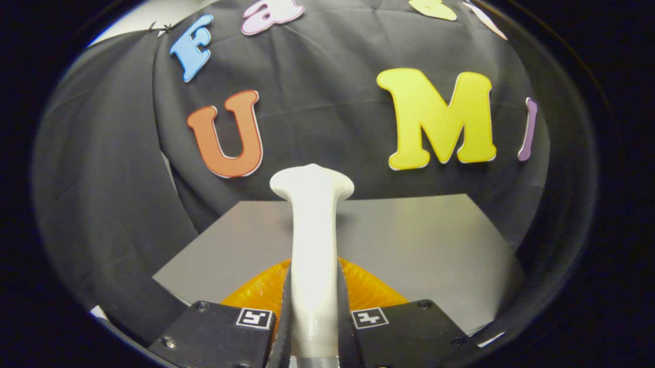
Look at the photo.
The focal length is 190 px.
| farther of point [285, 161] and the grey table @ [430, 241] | point [285, 161] |
